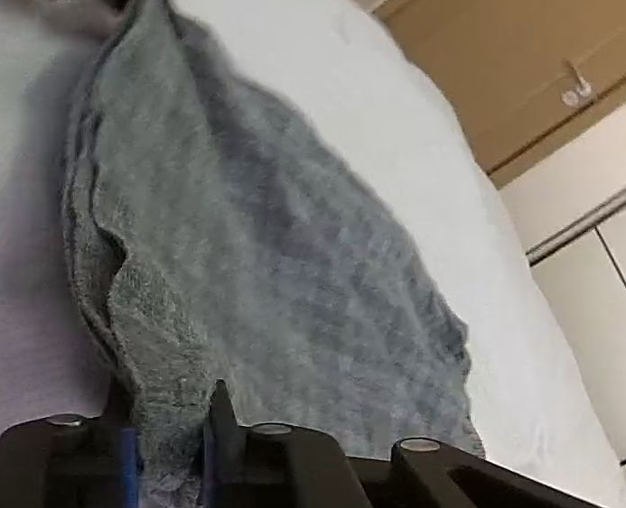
**What depth would a depth sensor at the camera report for the spot at pixel (510, 191) in cm?**
The camera is 230.3 centimetres from the spot at pixel (510, 191).

**How far is the spot at pixel (30, 81) from where the picture was taken in cm?**
The spot at pixel (30, 81) sits about 20.2 centimetres away.

**What's nearer the camera in this picture, the spot at pixel (431, 156) or the spot at pixel (48, 32)?**
Looks like the spot at pixel (48, 32).

